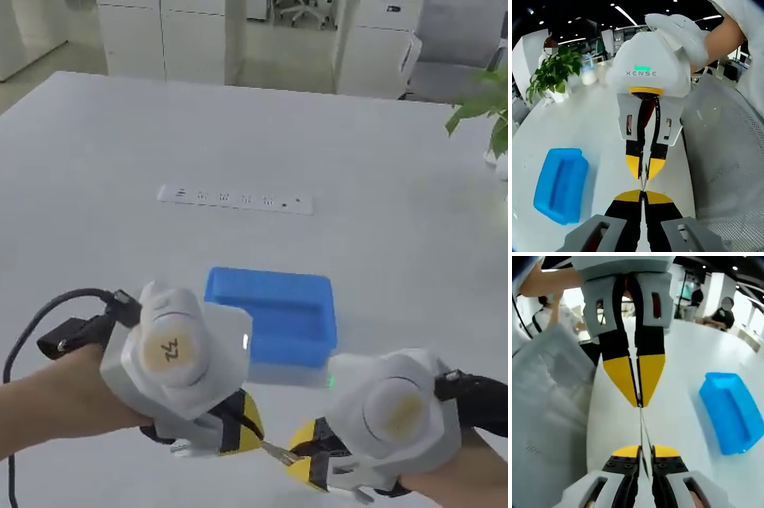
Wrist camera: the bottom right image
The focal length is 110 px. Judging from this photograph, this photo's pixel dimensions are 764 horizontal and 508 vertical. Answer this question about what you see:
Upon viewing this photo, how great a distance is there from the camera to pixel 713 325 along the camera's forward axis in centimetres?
150.3

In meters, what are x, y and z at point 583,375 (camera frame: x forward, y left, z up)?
(0.245, 0.131, 0.016)

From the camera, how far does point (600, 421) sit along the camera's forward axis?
0.181 meters

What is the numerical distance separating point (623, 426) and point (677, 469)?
0.442 ft

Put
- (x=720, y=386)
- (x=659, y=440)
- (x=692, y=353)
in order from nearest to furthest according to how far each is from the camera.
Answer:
1. (x=659, y=440)
2. (x=720, y=386)
3. (x=692, y=353)

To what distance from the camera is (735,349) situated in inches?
17.48

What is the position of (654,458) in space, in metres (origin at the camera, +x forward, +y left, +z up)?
(0.072, -0.013, -0.060)

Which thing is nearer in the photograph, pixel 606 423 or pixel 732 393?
pixel 606 423

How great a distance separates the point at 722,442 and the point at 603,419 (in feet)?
0.736

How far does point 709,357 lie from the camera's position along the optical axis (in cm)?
33.5

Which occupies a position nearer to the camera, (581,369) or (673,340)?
(581,369)

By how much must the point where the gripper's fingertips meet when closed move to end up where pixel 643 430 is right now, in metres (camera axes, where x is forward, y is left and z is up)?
(0.052, 0.004, -0.010)

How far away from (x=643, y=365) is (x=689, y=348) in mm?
346

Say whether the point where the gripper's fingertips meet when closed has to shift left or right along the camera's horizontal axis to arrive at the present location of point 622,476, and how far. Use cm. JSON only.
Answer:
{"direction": "left", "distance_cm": 2.3}

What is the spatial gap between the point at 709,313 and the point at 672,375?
4.221 m

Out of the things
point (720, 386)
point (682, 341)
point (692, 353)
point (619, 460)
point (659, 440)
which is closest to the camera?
point (619, 460)

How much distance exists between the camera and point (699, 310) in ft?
10.364

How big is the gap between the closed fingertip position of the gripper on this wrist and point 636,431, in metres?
0.054

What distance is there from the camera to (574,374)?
222mm

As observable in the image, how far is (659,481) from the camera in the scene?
1.80 inches

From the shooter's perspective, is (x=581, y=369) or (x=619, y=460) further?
(x=581, y=369)

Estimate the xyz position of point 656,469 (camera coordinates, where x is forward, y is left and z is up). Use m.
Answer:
(0.057, -0.011, -0.059)

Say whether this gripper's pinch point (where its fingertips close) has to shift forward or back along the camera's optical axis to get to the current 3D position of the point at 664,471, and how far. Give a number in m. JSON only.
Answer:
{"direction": "back", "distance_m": 0.066}

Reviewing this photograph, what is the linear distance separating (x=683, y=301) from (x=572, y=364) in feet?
7.870

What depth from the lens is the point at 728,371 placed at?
294 mm

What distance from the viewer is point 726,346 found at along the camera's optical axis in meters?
0.443

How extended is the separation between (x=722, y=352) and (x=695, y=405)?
1.182 ft
